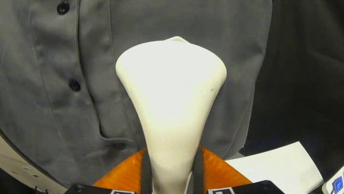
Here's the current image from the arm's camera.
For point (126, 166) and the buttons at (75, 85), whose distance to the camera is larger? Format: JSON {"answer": "buttons at (75, 85)"}
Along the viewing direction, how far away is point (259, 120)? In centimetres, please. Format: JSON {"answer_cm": 108.1}
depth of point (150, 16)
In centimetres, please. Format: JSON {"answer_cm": 14.9}
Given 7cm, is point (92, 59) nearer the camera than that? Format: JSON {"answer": false}
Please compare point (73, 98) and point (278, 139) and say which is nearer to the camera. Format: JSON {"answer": "point (73, 98)"}
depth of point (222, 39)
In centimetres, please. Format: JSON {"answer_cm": 17.9}
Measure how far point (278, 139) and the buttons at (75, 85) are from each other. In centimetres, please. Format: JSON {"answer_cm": 133.9}
